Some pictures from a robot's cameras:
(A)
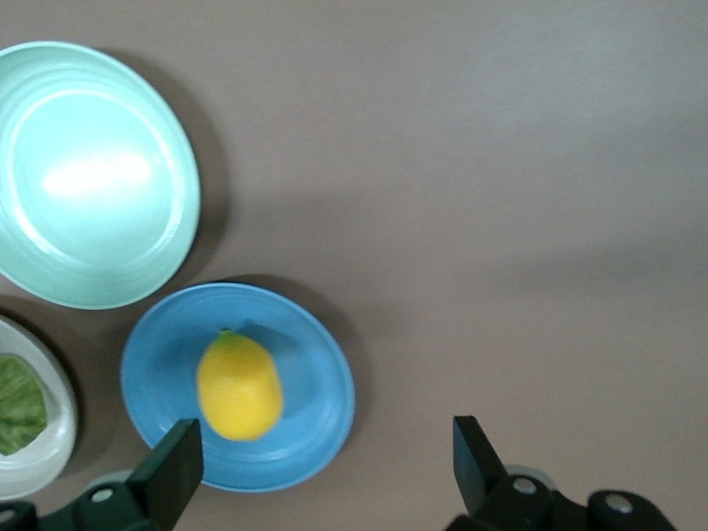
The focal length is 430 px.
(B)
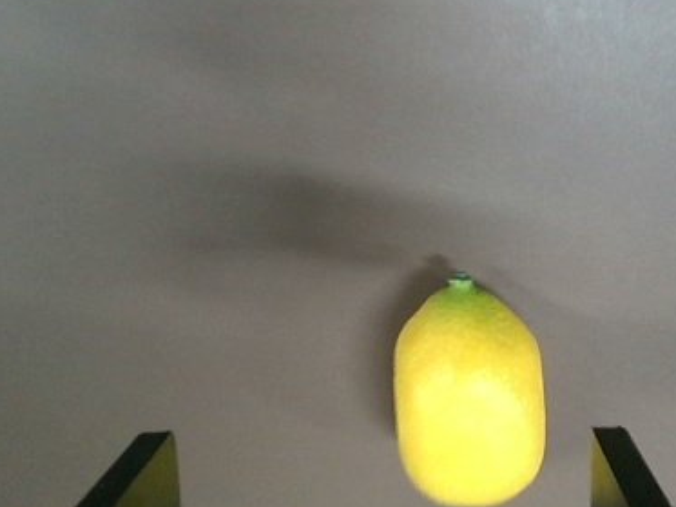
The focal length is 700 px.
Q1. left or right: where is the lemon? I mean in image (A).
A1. Left

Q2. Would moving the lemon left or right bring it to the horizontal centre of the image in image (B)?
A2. Left

